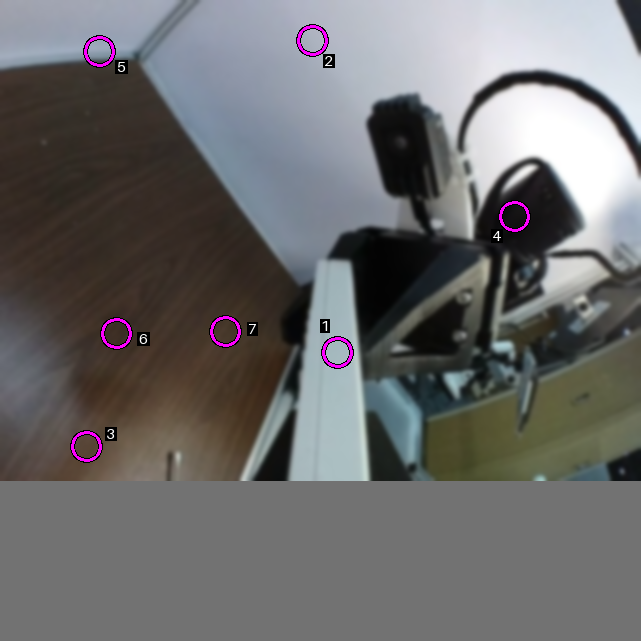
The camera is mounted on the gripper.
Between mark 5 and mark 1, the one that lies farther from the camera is mark 5.
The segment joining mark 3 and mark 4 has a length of 0.452m.
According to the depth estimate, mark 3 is 0.252m from the camera.
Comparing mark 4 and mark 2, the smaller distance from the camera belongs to mark 4.
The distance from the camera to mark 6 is 0.352m.
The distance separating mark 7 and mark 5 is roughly 0.612m.
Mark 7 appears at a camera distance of 0.515m.
